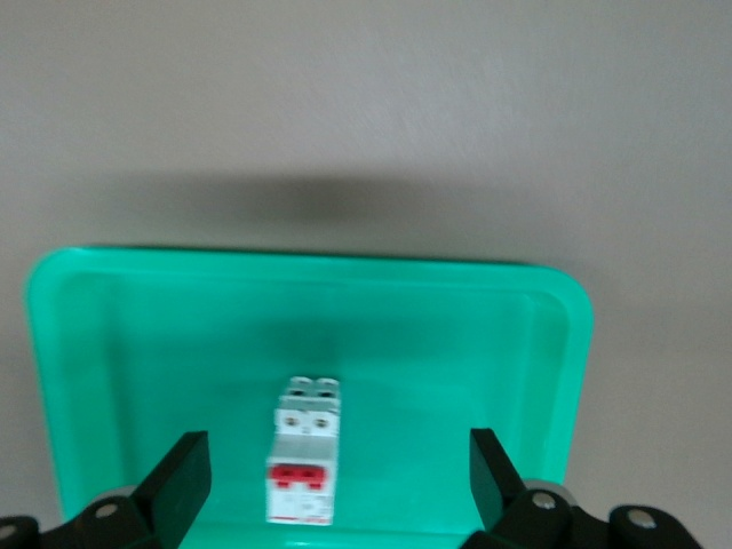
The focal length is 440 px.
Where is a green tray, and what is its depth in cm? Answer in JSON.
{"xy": [161, 343], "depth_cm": 29.4}
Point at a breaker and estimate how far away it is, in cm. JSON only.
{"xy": [303, 456], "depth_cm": 24.5}
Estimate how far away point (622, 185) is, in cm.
26.3
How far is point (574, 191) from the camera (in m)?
0.26
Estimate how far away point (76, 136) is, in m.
0.26
